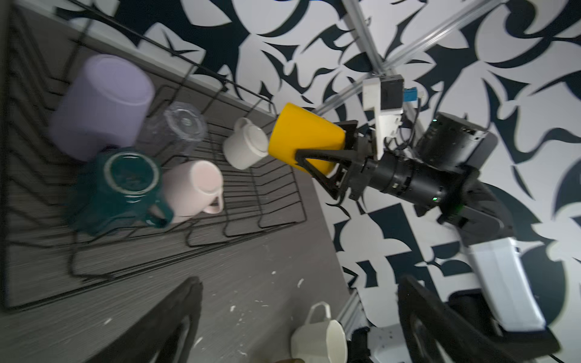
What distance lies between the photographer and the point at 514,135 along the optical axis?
61.4 centimetres

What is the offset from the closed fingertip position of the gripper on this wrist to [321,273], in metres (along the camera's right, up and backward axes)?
(0.079, -0.265, -0.591)

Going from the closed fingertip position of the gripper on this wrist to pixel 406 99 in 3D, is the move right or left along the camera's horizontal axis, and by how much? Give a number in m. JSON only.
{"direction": "right", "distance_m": 0.128}

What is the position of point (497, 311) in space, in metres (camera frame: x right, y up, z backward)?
(0.307, -0.199, -0.311)

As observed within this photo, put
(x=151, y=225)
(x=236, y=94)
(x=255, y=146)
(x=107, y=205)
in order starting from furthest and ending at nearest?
(x=236, y=94), (x=255, y=146), (x=151, y=225), (x=107, y=205)

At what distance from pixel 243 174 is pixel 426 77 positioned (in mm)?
730

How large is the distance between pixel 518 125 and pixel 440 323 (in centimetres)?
84.1

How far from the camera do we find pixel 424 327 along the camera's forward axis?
0.257ft

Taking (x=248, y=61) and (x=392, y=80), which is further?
(x=248, y=61)

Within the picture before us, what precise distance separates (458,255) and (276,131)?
0.755 meters

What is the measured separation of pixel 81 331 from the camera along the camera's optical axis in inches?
9.51

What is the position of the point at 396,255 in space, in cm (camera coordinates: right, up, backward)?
(37.2, -29.0, -77.0)

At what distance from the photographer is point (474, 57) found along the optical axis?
673mm

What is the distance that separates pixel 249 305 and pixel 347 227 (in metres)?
0.545

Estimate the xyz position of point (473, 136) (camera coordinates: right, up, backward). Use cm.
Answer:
(19.7, 3.9, -22.9)

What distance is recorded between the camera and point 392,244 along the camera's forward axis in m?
0.777

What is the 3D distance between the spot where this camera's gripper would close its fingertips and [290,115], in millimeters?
219

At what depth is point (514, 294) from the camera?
288mm

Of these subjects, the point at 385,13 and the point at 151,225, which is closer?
the point at 151,225

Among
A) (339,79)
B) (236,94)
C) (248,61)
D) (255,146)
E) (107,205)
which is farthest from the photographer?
(339,79)

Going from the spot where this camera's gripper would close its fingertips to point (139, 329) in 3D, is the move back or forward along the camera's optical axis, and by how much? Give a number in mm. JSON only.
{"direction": "back", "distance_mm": 31}

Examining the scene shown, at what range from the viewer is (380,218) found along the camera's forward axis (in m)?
0.804

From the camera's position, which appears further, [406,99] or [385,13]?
[385,13]

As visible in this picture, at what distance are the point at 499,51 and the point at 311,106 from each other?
2.116 feet

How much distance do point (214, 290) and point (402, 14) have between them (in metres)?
0.839

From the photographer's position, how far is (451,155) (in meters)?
0.243

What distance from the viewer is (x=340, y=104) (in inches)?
35.89
